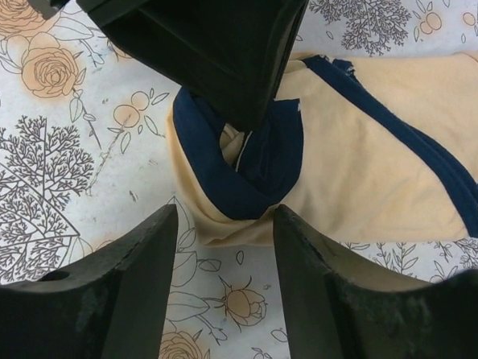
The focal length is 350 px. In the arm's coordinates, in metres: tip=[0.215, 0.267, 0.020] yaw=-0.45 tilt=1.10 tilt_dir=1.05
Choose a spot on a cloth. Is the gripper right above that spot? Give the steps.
Cloth: pixel (389, 145)
Spot straight below the gripper: (223, 212)
Gap right in the image ≈ 0.072 m
Gap up in the image ≈ 0.029 m
Image right, in the arm's axes = (cos(yaw), sin(yaw)) = (cos(-0.45), sin(-0.45)) = (0.900, -0.435)
Image up, in the arm's axes = (-sin(yaw), cos(yaw)) = (0.435, 0.900)
Move = gap right * image right + gap up * image up = 0.072 * (0.900, -0.435) + 0.029 * (0.435, 0.900) = (0.077, -0.005) m
Goal = tip + move = (0.215, 0.267) + (0.077, -0.005) = (0.292, 0.262) m
Distance to move = sqrt(0.077^2 + (-0.005)^2) = 0.077 m
Lined up (within 0.02 m)? 0.077 >= 0.02, so no
